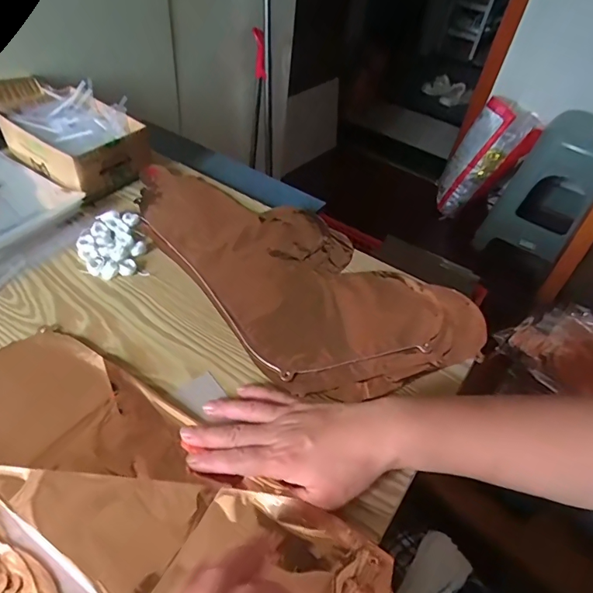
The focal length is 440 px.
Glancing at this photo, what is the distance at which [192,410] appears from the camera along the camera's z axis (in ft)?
1.292

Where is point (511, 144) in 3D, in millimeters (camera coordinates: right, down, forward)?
(959, -679, 2008)

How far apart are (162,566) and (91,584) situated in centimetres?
4.7

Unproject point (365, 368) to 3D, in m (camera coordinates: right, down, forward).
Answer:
(0.068, 0.073, 0.443)

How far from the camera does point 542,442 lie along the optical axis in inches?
12.71

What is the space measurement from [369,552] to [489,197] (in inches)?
87.53

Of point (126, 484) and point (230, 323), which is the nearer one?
point (126, 484)

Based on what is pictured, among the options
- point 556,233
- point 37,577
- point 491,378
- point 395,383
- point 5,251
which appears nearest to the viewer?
point 37,577

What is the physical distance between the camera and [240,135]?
4.493ft

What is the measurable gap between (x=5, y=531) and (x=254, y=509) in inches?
7.25

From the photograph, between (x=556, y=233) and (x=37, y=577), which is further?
(x=556, y=233)

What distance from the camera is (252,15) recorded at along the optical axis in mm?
1115

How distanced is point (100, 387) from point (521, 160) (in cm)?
219.3

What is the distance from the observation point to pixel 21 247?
517 millimetres

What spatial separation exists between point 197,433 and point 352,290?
0.827 feet

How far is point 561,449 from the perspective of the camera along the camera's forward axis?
1.055 feet

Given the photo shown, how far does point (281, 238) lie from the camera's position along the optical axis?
0.581 metres

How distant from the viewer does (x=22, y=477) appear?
314 millimetres

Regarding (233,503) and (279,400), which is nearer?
(233,503)

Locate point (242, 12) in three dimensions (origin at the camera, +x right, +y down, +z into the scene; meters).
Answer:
(-0.139, -0.721, 1.110)

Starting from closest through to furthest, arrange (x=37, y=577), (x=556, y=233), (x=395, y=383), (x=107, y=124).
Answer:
(x=37, y=577)
(x=395, y=383)
(x=107, y=124)
(x=556, y=233)

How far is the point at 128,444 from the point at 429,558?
15.03 inches

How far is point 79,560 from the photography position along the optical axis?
296mm
